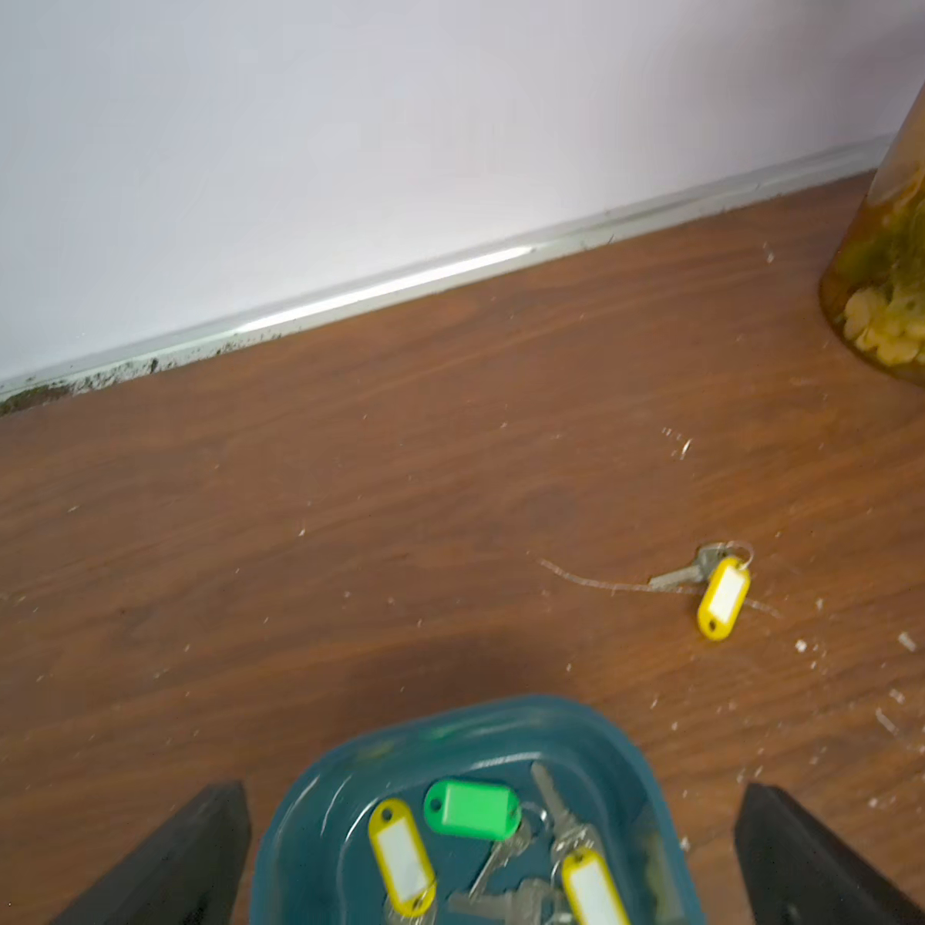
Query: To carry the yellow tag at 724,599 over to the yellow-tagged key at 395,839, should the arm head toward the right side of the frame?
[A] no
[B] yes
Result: [A] no
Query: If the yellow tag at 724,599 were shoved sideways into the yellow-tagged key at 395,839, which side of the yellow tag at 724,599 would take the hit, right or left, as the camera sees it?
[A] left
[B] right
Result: [A] left
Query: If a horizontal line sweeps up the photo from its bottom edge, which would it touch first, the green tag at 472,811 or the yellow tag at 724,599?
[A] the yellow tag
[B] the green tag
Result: [B] the green tag
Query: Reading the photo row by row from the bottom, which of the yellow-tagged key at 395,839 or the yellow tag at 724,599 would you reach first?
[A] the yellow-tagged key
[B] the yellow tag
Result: [A] the yellow-tagged key
